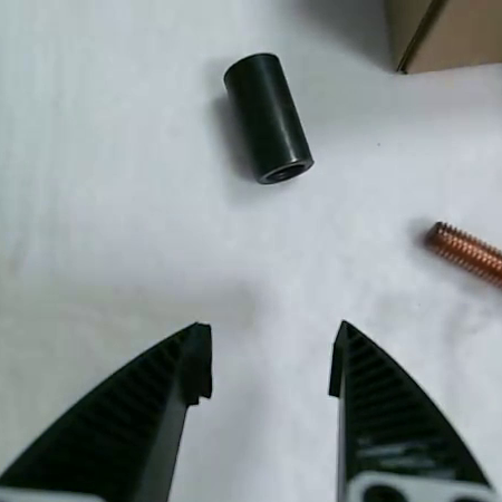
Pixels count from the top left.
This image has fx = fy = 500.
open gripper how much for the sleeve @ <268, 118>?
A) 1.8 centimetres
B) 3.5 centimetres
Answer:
A
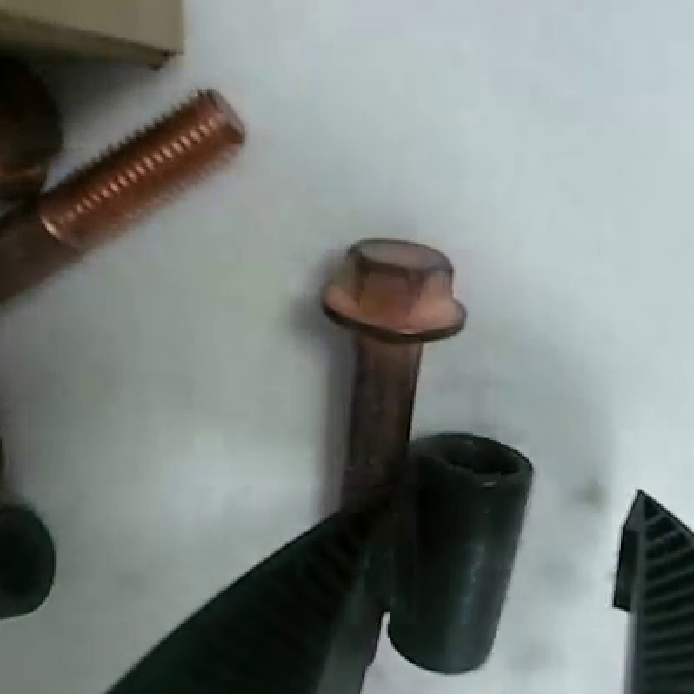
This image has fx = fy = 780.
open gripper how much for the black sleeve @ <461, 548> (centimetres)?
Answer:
1.9 centimetres.
